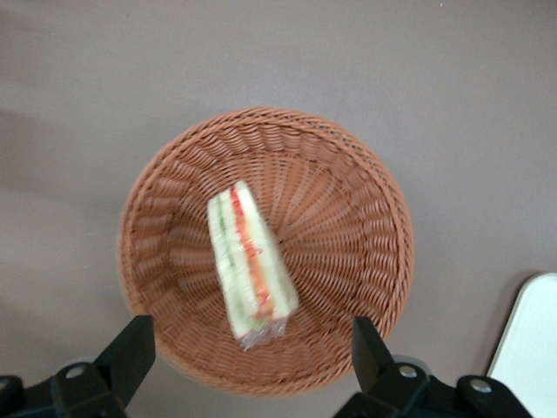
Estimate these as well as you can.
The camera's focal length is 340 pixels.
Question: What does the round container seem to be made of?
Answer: It seems to be made of woven wicker.

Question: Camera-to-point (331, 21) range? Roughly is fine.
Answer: Around 14 inches.

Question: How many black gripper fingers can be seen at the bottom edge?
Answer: Two gripper fingers.

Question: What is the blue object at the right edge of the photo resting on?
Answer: The object at the right edge is white, not blue, and it seems to be resting on the grey surface.

